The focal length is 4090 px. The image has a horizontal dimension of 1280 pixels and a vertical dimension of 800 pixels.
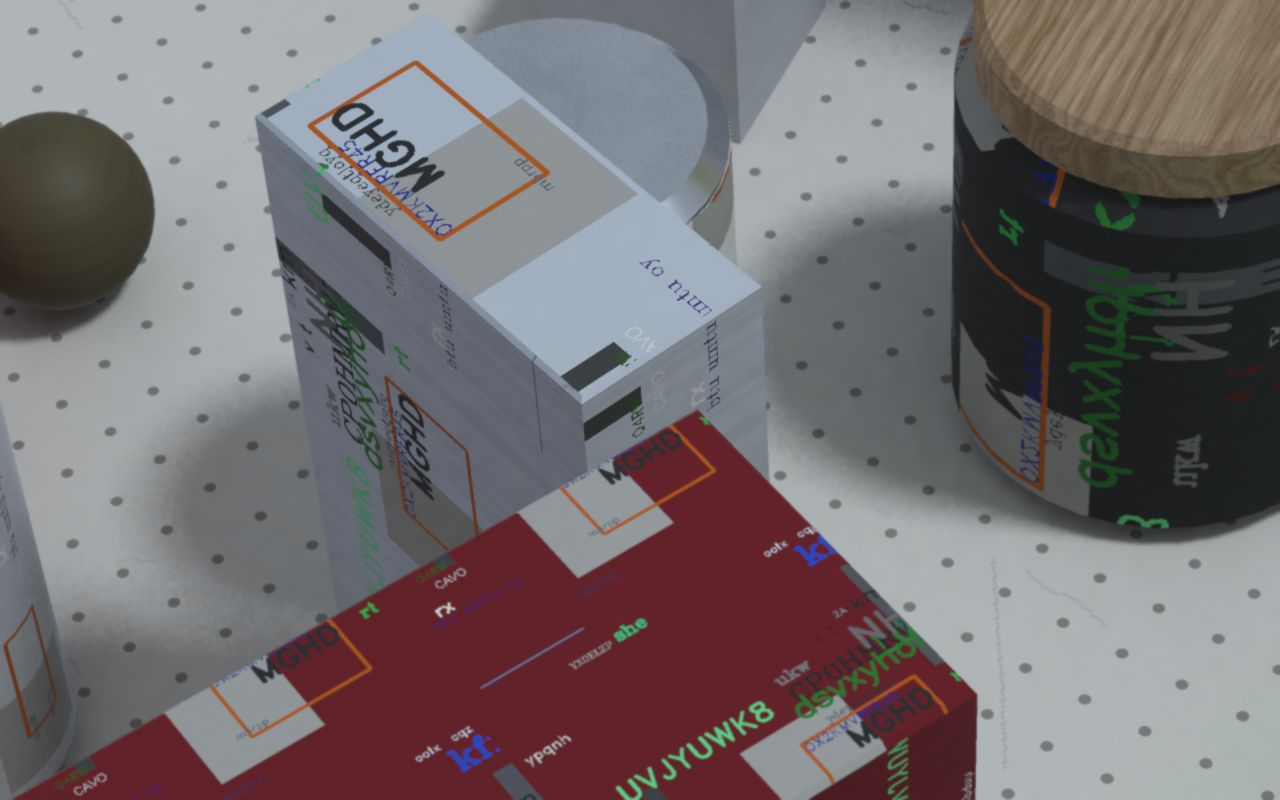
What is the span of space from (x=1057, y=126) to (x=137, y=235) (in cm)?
21.8

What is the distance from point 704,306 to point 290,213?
8.3 centimetres

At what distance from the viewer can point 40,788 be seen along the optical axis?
473 millimetres

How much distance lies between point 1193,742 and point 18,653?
0.752 feet

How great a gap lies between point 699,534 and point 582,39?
287 mm

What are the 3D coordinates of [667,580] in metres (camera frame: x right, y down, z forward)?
(0.003, 0.022, 0.489)

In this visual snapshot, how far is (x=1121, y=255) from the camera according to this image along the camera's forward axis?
2.542 feet

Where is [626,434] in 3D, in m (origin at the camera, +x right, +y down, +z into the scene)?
(-0.002, 0.005, 0.642)

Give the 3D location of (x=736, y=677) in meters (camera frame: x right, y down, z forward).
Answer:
(0.011, 0.032, 0.479)

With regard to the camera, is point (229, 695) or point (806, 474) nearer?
point (229, 695)

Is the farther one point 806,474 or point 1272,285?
point 806,474

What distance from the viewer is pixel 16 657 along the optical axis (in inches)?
30.52

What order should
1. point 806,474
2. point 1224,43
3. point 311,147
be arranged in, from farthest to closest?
point 806,474, point 1224,43, point 311,147

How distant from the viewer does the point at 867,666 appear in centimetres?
47.9

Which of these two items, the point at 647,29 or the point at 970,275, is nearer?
the point at 970,275

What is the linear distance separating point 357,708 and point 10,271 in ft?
1.34

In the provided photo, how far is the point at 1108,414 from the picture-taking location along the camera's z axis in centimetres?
81.0

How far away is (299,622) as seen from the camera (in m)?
0.83

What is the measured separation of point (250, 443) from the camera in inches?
34.14

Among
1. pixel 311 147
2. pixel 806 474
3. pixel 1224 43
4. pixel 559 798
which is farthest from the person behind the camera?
pixel 806 474

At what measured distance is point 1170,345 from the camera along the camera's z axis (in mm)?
791

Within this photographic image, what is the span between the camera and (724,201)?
0.75 m

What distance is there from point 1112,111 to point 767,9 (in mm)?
161
